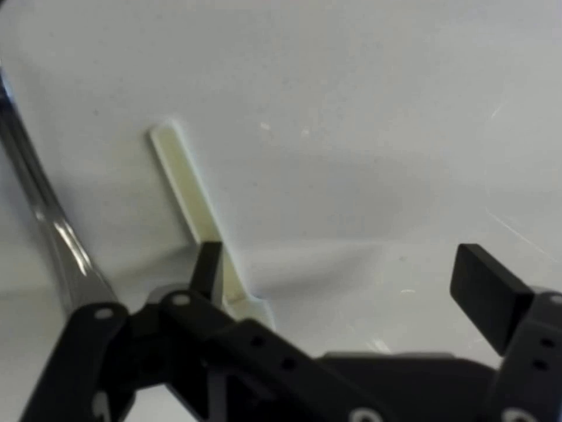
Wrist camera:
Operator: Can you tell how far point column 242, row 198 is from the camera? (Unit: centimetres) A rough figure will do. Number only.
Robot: 15
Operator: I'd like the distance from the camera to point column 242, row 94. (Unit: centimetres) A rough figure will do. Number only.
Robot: 13
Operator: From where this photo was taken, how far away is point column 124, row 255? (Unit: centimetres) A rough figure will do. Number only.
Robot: 15
